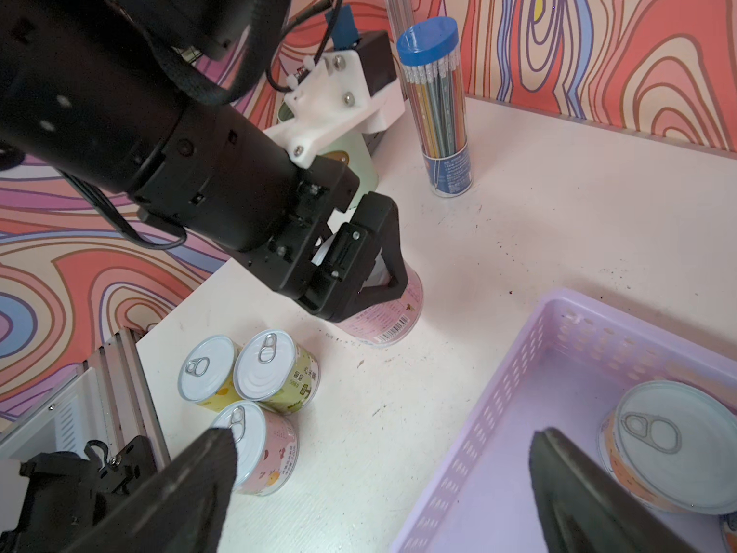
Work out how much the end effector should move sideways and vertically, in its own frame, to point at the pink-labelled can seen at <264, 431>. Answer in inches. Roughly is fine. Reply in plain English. The sideways and vertical offset from the gripper's axis to the pink-labelled can seen at <264, 431> is 5 inches left and 7 inches down.
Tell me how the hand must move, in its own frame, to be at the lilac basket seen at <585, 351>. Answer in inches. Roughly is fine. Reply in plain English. Measured from the fingertips in the gripper's own frame, the lilac basket seen at <585, 351> lies 7 inches right, 5 inches down and 7 inches forward.
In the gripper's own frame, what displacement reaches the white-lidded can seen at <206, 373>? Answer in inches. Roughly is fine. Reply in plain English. In the gripper's frame, the offset from the fingertips to the white-lidded can seen at <206, 373> is 8 inches left, 7 inches down and 9 inches forward.
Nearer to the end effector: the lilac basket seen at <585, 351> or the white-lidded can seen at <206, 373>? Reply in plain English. It's the lilac basket.
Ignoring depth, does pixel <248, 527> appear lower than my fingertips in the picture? Yes.
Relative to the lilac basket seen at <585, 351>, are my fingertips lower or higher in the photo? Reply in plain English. In the photo, the fingertips appear lower than the lilac basket seen at <585, 351>.
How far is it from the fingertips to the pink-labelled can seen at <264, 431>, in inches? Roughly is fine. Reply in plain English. About 11 inches from the pink-labelled can seen at <264, 431>.
